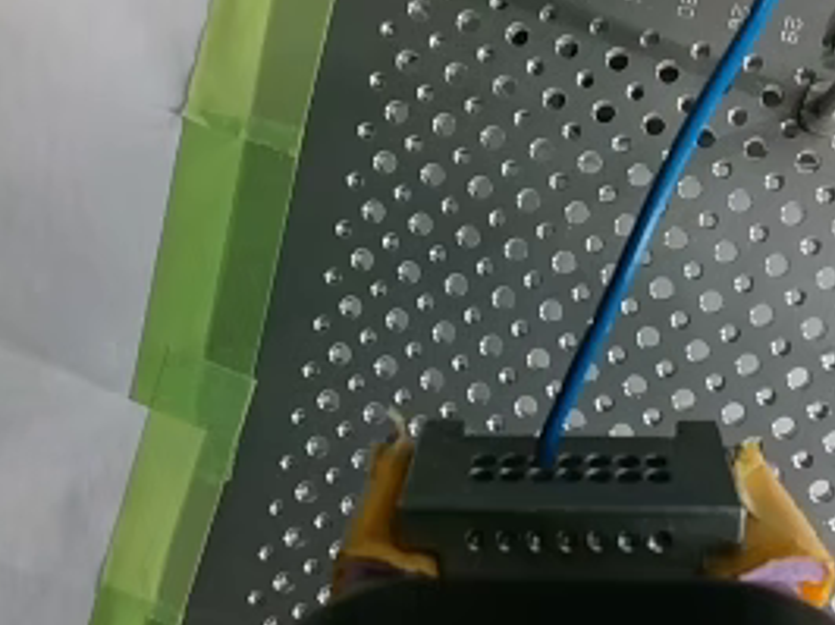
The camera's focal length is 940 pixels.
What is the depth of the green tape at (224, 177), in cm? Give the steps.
Real size: about 5.0 cm
Edges: (150, 305), (263, 329)
Size in the image = sqrt((263 - 150)^2 + (329 - 305)^2) = 116 px
Distance from the camera = focal length * real size / size in the image = 940 * 5.0 / 116 = 40.5 cm
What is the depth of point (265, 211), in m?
0.385
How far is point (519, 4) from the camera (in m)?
0.365
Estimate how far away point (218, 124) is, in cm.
38.4
